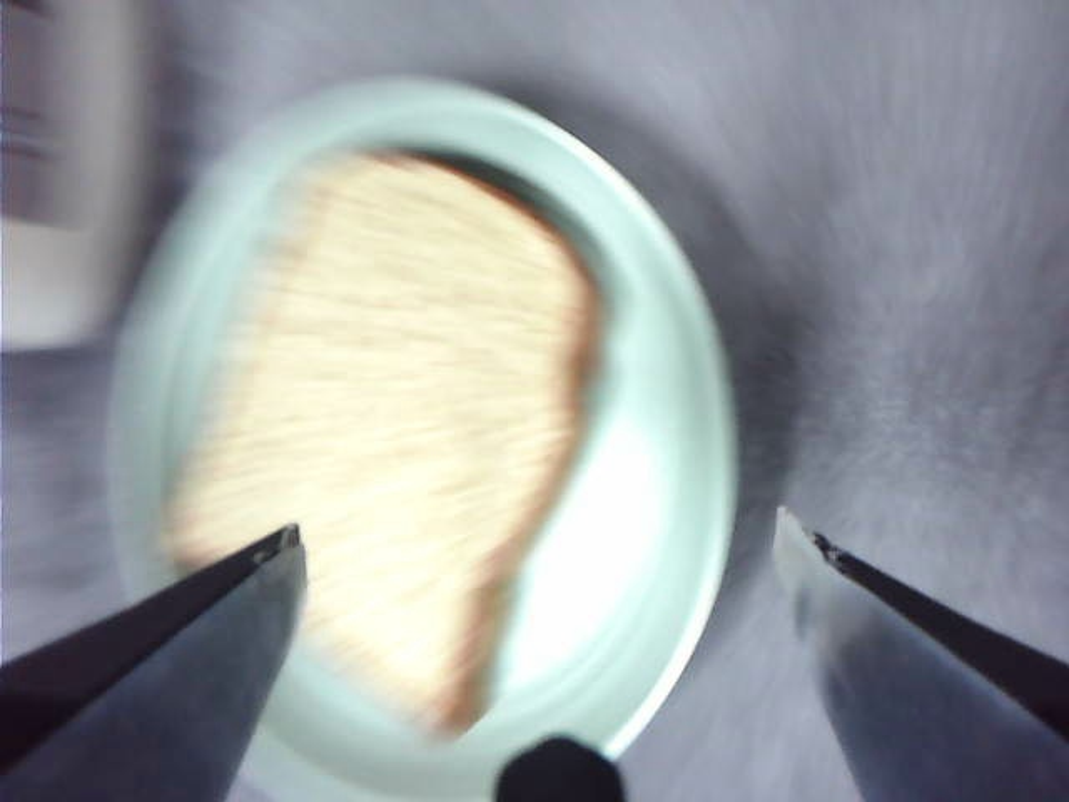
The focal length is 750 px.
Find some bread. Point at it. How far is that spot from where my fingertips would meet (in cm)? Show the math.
Where the fingertips would meet: at (547, 544), depth ≈ 13.4 cm
Bread: at (398, 416), depth ≈ 21.5 cm
Forward = object depth − fingertip depth = 21.5 − 13.4 = 8.1 cm
Right of the fingertips ≈ -4.3 cm
Down from the fingertips ≈ -2.1 cm
Distance = √(forward² + right² + down²) = √(8.1² + (-4.3)² + (-2.1)²) = 9.4 cm
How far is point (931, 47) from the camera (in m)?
0.168
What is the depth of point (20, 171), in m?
0.229
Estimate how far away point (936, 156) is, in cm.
16.8
